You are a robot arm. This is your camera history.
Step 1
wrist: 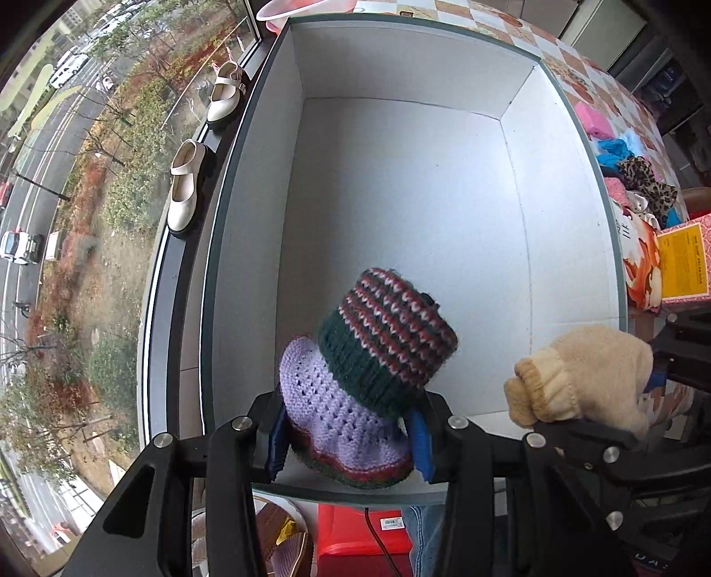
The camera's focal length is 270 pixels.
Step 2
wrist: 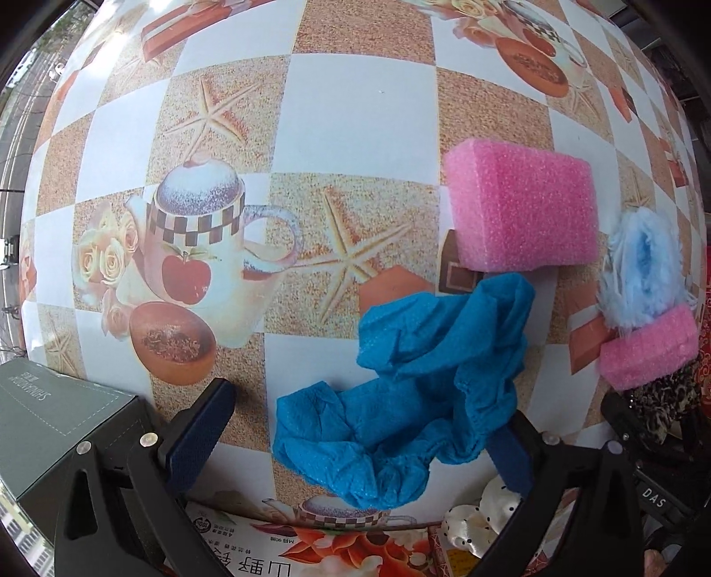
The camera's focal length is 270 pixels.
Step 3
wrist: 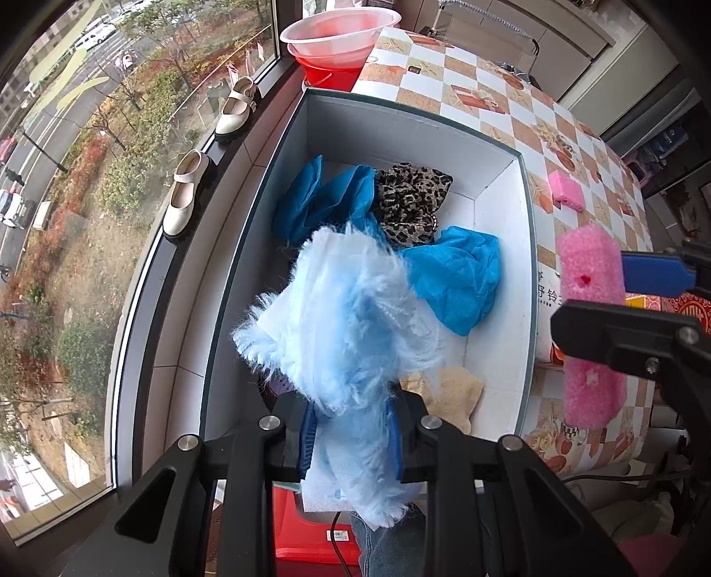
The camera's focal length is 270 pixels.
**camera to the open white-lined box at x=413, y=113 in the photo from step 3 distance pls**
About 7.3 inches.

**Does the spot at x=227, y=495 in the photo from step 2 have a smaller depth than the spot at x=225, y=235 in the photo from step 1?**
No.

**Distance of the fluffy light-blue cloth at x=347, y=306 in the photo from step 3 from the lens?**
About 3.0 inches.

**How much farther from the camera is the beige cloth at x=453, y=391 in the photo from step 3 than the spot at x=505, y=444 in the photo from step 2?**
4.8 inches.

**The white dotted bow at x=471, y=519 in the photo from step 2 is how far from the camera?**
About 3.8 inches.

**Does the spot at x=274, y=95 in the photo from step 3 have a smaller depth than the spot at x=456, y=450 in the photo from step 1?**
No.

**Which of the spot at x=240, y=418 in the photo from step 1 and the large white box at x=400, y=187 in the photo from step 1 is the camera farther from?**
The large white box at x=400, y=187 in the photo from step 1.

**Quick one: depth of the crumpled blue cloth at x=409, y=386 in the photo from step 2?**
About 3.6 inches.

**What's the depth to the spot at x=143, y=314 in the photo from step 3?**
About 22.0 inches.

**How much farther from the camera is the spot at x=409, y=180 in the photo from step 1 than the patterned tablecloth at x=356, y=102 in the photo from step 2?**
4.2 inches.

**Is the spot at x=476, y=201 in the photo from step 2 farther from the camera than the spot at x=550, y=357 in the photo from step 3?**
No.

